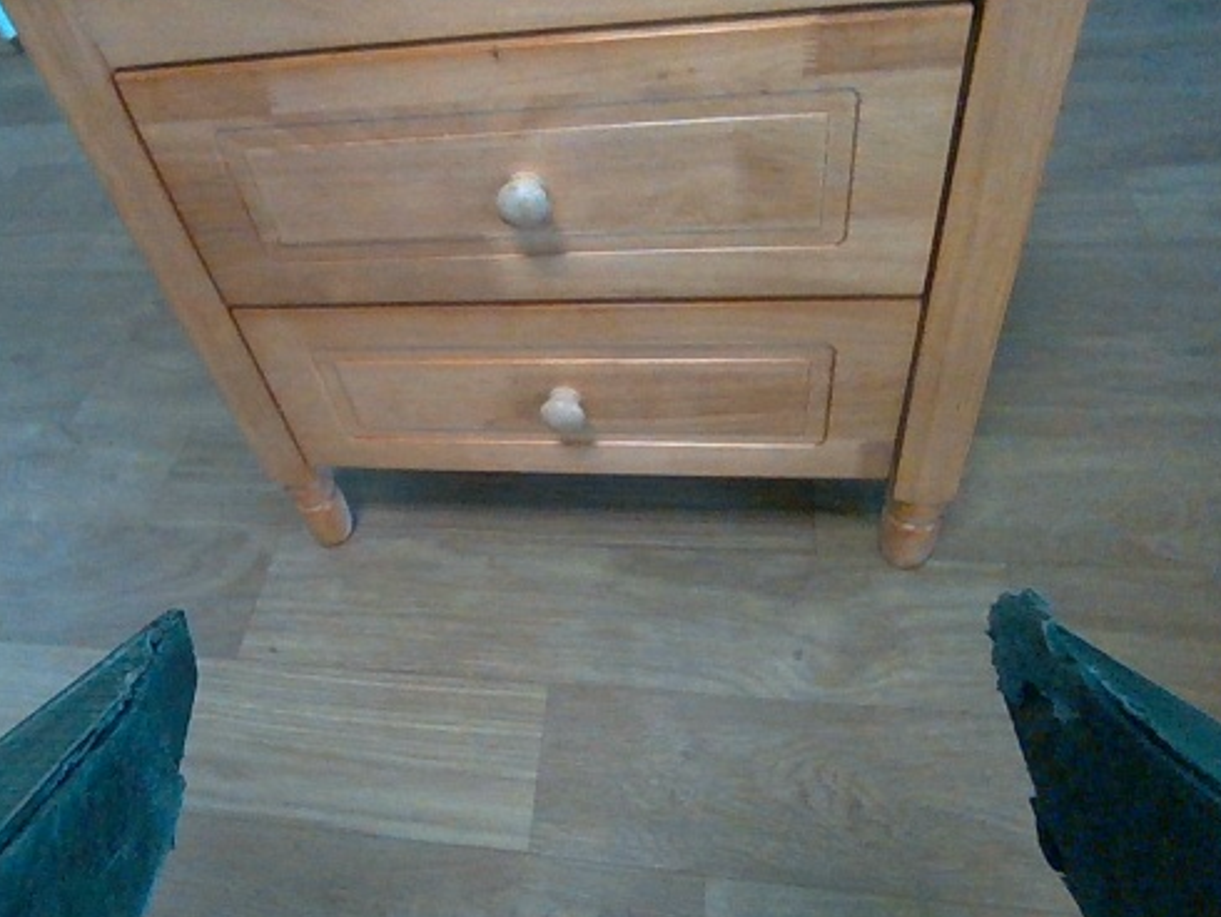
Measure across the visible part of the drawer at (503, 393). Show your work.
True size ≈ 36.4 cm
Opposite edges: (278, 396), (904, 388)
Size in pixels = sqrt((904 - 278)^2 + (396 - 388)^2) = 626 px
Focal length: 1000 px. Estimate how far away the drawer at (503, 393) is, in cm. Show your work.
Depth = focal length * true size / size in pixels = 1000 * 36.4 / 626 = 58.1 cm
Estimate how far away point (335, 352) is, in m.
0.58
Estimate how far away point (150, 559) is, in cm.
78.6
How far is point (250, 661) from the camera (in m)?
0.70
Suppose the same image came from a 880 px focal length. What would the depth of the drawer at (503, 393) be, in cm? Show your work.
Depth = focal length * true size / size in pixels = 880 * 36.4 / 626 = 51.2 cm
